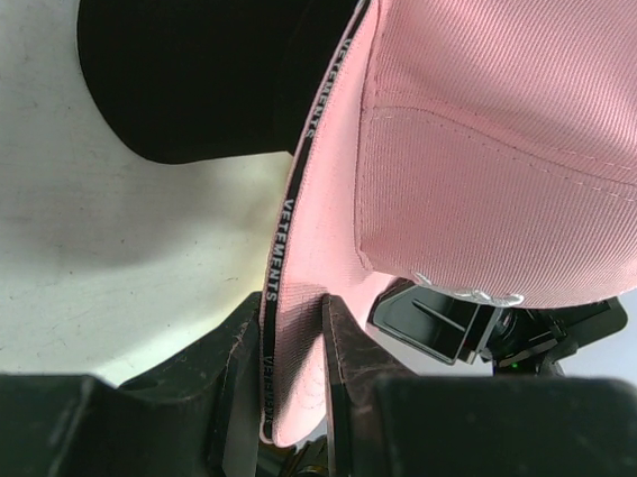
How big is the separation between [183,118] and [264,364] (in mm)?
114

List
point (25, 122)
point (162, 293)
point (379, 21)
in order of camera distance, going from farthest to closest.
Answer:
point (162, 293)
point (25, 122)
point (379, 21)

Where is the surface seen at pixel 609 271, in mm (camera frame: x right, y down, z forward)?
(85, 10, 129)

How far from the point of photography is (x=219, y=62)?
0.533ft

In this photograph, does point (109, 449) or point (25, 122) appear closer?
point (109, 449)

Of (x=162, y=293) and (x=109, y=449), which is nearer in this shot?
(x=109, y=449)

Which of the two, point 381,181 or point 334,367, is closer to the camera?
point 334,367

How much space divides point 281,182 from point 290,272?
297 millimetres

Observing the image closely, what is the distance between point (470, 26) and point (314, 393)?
0.115 m

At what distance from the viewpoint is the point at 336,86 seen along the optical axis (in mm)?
114

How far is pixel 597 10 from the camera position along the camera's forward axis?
0.338 ft

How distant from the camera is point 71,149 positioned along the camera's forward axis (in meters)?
0.183

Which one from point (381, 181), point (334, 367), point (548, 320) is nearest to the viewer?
point (334, 367)

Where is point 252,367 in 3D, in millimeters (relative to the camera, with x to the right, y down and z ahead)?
(-17, 34, 113)

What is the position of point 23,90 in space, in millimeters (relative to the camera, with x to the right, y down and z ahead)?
(-106, -53, 157)

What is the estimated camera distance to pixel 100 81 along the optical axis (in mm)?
179

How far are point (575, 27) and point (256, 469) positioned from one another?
1.613 ft

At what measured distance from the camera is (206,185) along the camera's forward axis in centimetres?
28.9

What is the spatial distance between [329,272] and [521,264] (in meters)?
0.060

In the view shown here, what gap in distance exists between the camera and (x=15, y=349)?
184 millimetres

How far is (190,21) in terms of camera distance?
0.518ft

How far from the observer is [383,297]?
252 millimetres

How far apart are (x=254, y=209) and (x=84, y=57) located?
0.671 ft
